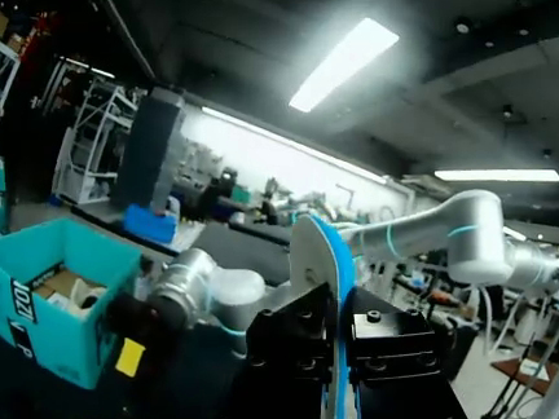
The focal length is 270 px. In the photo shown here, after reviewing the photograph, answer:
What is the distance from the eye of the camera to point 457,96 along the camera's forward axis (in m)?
2.384

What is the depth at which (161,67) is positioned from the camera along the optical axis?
4.198 metres

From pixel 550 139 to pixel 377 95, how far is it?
2373mm

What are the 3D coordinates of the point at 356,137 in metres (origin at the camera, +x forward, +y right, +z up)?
(4.728, 1.384, 1.315)

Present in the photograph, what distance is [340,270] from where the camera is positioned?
4.25 inches

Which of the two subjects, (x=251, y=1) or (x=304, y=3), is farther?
(x=251, y=1)

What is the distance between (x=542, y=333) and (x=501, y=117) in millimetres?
3058

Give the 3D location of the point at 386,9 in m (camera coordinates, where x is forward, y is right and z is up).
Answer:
(1.775, 0.836, 1.747)

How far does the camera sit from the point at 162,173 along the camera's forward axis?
179.7cm

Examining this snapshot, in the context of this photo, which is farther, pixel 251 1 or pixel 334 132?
pixel 334 132

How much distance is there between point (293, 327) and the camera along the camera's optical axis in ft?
0.272

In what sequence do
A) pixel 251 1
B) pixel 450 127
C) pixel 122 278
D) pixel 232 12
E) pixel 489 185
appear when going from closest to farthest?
pixel 122 278 → pixel 251 1 → pixel 232 12 → pixel 450 127 → pixel 489 185

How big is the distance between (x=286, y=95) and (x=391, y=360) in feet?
14.822

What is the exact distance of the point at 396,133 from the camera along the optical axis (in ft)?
13.121

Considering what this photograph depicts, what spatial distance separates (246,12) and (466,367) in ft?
15.221

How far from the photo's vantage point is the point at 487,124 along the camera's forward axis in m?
2.546

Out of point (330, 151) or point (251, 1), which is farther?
point (330, 151)

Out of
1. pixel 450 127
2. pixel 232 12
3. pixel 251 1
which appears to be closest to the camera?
pixel 251 1

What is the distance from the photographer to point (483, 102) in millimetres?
2243

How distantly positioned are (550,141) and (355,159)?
3.347 m

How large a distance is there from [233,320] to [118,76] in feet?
16.695

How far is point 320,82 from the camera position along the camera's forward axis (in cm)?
247.7

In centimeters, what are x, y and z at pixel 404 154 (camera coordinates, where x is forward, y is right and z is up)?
(461.2, 229.3, 101.8)
